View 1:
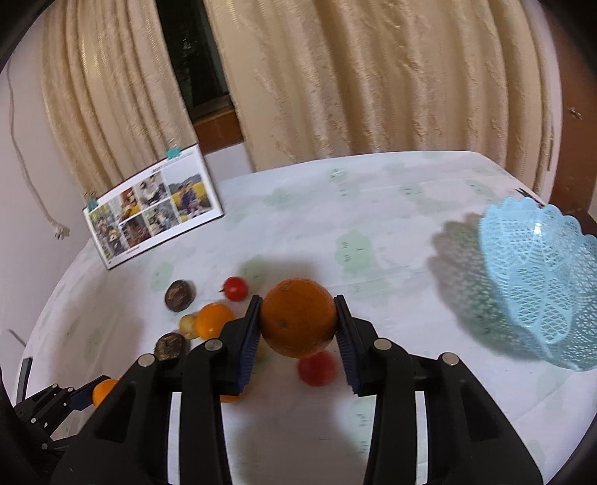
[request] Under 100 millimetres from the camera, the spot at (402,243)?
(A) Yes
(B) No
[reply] B
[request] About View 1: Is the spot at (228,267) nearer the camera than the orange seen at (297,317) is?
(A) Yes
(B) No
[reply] B
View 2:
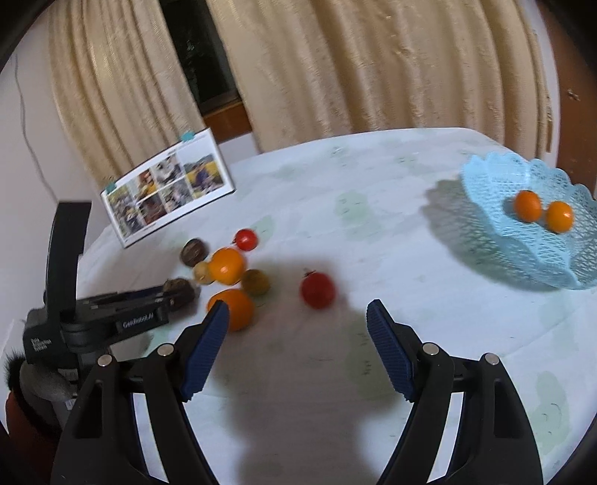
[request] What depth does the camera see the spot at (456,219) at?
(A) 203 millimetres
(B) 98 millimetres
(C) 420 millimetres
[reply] A
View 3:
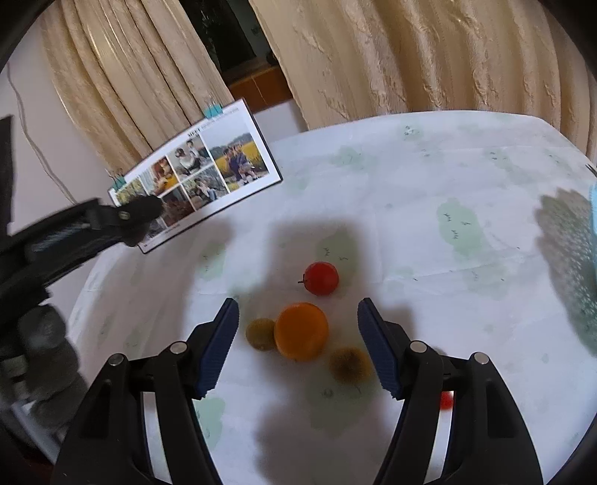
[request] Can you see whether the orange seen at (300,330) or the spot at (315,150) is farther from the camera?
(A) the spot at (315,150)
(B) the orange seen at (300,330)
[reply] A
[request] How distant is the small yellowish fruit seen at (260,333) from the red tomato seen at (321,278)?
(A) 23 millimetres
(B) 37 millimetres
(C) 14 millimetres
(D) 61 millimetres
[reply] D
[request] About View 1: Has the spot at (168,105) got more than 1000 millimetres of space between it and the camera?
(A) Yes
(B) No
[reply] B
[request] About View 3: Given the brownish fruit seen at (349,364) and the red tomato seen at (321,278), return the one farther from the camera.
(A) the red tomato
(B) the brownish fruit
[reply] A
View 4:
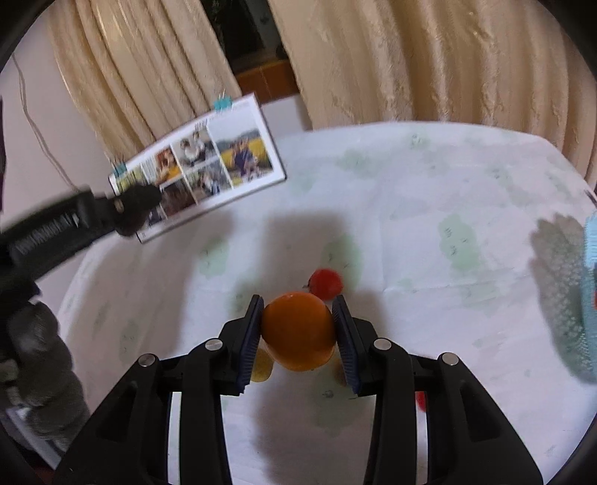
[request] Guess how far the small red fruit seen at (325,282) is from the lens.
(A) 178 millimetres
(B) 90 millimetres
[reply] A
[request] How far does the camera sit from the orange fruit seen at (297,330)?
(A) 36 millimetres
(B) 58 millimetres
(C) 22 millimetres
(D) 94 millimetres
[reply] D
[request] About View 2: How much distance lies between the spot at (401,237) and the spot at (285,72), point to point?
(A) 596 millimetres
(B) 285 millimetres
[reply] A
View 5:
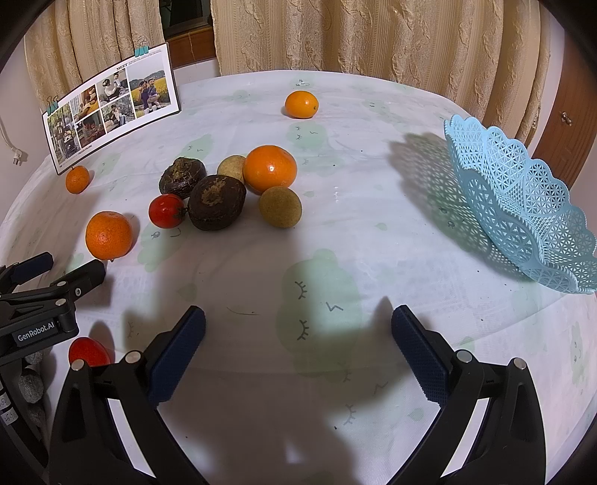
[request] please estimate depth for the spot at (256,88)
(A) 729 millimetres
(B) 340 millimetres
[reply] B
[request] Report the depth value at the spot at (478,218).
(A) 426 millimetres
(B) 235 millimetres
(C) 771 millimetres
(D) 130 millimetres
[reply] D
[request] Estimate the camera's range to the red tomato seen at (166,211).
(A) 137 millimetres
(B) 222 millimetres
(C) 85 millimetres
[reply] A
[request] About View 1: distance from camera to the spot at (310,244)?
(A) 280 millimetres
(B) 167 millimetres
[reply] A
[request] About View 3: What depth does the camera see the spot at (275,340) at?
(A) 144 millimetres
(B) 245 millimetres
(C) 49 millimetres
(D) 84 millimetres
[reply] A
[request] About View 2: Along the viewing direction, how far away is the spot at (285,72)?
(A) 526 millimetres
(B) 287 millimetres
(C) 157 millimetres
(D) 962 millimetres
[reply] A
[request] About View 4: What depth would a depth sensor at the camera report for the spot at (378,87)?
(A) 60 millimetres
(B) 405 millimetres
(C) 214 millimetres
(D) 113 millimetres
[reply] B
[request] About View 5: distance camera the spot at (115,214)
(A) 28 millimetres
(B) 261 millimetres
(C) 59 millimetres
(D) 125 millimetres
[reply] D
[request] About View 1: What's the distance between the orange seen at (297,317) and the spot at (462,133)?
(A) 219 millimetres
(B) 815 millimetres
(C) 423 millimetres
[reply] B
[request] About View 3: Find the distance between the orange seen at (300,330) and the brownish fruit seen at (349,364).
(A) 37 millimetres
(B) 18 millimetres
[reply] A
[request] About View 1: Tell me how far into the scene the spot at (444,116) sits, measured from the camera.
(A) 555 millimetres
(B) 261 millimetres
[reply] A
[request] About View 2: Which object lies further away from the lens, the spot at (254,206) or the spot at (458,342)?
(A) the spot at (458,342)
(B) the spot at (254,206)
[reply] B
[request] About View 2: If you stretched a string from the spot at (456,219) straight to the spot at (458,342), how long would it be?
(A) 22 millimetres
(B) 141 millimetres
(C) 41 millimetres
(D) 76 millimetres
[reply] B
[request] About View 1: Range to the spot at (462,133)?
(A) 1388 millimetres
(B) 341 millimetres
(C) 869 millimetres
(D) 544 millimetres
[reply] D
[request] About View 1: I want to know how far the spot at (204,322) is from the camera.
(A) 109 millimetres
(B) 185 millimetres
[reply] B
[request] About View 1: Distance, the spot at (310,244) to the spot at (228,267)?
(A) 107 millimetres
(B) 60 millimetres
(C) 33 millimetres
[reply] A
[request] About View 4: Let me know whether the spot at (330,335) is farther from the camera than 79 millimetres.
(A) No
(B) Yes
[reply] B
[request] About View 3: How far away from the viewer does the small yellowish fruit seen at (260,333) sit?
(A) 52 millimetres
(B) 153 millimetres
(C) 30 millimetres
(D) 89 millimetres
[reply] B
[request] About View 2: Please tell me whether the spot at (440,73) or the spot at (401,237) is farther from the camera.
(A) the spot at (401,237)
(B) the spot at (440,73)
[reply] B
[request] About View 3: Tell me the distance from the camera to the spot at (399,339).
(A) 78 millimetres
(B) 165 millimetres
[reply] A
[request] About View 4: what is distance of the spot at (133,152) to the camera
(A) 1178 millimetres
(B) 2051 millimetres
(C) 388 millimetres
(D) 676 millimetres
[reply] D
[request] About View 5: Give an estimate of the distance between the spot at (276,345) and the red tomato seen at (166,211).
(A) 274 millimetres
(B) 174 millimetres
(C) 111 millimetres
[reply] C
